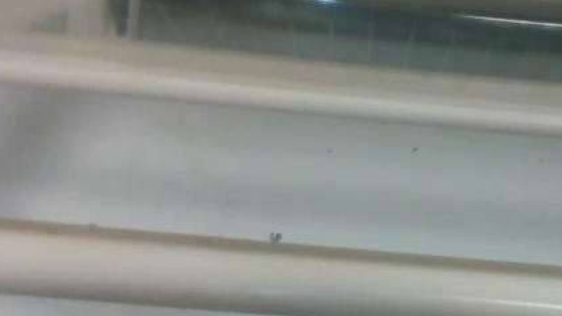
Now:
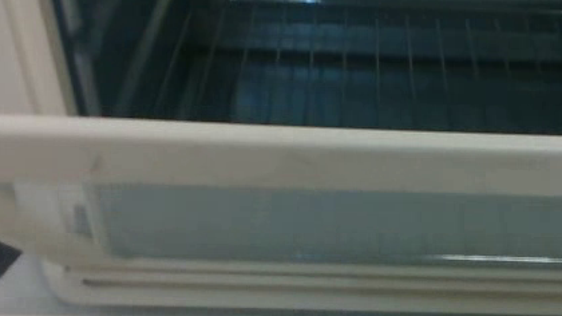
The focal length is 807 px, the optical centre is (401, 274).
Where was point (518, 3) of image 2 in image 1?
out of view
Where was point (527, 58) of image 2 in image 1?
out of view
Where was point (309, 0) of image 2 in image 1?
out of view
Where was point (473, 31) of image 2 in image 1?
out of view
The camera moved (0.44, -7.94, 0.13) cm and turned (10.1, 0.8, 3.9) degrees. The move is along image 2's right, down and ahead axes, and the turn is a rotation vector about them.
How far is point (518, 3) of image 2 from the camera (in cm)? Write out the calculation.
Same point in image 1: out of view, so can't triangulate
Estimated depth ≈ 63.9 cm
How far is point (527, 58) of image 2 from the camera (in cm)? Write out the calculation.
Same point in image 1: out of view, so can't triangulate
Estimated depth ≈ 60.0 cm
